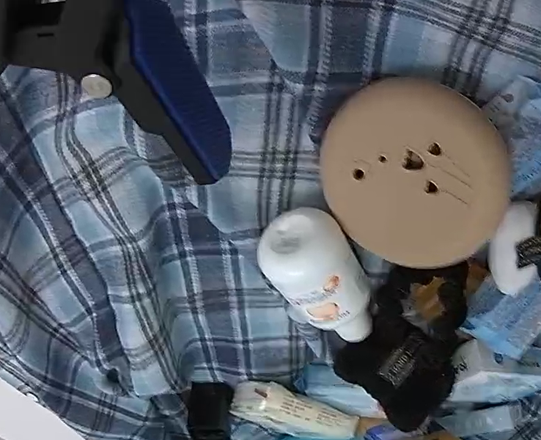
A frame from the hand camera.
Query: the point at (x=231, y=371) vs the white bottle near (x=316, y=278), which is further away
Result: point at (x=231, y=371)
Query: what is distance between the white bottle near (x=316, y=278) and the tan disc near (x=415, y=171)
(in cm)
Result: 6.1
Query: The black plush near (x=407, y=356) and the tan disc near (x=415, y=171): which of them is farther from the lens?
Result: black plush
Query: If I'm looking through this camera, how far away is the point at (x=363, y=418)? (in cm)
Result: 29.2
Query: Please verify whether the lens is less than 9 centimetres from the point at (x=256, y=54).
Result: No.
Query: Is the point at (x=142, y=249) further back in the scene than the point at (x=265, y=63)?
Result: Yes.
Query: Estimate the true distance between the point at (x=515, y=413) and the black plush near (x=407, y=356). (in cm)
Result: 14.1
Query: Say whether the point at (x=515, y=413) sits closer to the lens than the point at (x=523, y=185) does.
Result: No.
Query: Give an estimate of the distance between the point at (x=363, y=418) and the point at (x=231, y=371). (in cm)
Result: 10.0
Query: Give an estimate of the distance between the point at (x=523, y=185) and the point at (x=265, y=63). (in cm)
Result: 11.7
